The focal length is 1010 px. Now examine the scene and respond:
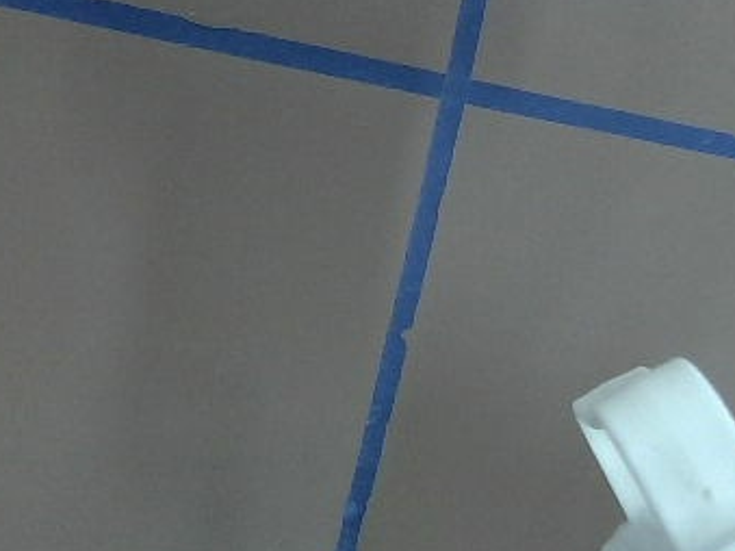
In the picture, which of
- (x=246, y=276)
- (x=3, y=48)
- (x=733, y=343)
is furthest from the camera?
(x=733, y=343)

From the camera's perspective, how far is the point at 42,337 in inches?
15.97

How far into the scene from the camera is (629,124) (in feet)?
1.31

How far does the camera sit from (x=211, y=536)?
44.0cm

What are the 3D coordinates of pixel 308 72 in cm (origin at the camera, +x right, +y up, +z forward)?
(-2.2, 7.6, 38.1)

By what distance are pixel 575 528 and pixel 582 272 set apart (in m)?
0.12

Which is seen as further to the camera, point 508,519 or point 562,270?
point 508,519

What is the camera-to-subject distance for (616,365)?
43.3 cm

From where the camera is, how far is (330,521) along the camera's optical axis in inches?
17.46

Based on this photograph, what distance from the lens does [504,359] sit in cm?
42.7

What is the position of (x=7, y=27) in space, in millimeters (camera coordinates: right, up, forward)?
(-125, 87, 368)

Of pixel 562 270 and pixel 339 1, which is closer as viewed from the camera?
pixel 339 1

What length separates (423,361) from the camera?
1.390 ft

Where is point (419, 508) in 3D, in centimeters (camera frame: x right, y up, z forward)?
(2.3, -10.2, 44.6)

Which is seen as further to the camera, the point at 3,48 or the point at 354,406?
the point at 354,406

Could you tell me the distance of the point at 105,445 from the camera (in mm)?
422

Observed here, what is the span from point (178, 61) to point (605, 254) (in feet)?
0.61

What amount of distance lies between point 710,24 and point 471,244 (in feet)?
0.43

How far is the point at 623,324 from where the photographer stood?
0.43 metres

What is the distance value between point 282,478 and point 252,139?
0.14m

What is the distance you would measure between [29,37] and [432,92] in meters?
0.14

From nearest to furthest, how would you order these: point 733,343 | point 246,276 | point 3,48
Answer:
point 3,48, point 246,276, point 733,343

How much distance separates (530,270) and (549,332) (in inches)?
1.20
